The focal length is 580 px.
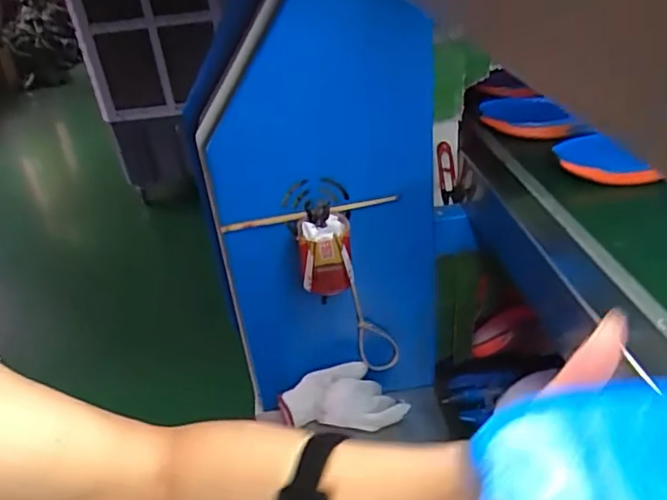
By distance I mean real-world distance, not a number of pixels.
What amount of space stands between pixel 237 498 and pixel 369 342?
507mm

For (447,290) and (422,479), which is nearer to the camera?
(422,479)

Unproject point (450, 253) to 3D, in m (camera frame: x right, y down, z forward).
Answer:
(0.162, 0.005, 0.804)

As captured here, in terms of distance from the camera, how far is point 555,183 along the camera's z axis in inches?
26.40

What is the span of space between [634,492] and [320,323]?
2.184 feet

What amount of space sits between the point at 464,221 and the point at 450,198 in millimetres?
43

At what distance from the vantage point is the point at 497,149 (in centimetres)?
77.2

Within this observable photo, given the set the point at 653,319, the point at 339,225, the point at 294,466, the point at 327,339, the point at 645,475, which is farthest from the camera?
the point at 327,339

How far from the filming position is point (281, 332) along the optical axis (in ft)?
3.05

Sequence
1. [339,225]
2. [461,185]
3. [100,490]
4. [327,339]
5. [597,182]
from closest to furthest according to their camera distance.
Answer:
[100,490]
[597,182]
[339,225]
[461,185]
[327,339]

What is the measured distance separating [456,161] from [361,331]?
0.28 meters

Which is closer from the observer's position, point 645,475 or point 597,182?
point 645,475

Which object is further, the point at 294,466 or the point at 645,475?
the point at 294,466

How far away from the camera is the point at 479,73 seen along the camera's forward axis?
693mm

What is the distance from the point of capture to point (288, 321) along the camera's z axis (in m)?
0.92

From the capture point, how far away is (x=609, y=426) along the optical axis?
0.28 m

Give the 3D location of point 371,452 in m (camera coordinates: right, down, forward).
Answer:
(0.024, 0.128, 0.366)

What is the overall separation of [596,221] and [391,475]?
1.426ft

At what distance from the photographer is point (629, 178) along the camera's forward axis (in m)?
0.63

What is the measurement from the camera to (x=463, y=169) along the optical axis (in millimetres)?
777

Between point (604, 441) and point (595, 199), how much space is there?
43.9 centimetres

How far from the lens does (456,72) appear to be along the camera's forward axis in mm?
682

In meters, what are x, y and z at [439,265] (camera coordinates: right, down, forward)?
(0.150, 0.022, 0.825)
